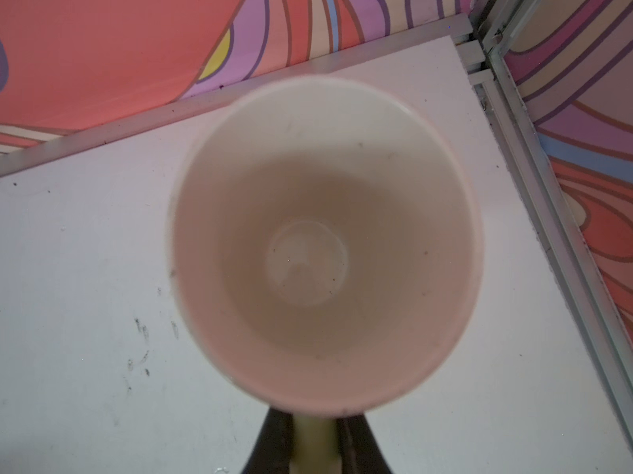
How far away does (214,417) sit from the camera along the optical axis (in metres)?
0.18

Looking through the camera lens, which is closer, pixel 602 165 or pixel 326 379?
pixel 326 379

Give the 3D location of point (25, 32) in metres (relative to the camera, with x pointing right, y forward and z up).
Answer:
(-0.198, 0.175, 0.131)

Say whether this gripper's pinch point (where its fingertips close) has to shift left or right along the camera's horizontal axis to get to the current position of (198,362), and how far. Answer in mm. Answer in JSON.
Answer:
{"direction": "left", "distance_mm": 83}

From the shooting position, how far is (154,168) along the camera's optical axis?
22.3 cm

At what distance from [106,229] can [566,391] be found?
35.2 cm

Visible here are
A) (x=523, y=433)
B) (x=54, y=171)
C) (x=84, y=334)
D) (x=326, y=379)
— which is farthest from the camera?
(x=54, y=171)

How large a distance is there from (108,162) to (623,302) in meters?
0.44

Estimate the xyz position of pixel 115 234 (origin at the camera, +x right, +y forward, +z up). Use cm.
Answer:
(-16.5, 21.4, 0.2)

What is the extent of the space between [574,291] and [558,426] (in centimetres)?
10.9

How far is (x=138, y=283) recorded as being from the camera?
0.21 metres

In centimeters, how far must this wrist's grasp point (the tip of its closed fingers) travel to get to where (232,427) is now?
12.8

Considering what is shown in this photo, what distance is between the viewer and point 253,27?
0.700ft

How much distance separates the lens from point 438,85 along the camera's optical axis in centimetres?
22.0

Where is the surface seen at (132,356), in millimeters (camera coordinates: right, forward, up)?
(-138, 196, -84)

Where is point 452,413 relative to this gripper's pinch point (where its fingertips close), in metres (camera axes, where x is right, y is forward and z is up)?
(0.093, 0.083, -0.059)

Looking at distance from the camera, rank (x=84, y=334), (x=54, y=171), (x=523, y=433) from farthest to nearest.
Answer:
(x=54, y=171) > (x=84, y=334) > (x=523, y=433)

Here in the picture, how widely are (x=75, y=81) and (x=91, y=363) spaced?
0.697 feet

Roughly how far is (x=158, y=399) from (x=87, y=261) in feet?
0.39

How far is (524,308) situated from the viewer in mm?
186

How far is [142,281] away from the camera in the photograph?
8.11 inches

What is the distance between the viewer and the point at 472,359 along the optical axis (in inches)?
7.18

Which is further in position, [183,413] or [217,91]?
[217,91]

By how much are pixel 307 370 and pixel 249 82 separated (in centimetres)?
25.2

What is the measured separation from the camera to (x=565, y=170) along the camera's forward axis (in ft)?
0.79

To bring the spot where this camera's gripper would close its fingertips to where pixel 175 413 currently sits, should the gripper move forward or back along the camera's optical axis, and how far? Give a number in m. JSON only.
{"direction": "forward", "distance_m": 0.093}

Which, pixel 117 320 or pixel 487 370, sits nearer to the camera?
pixel 487 370
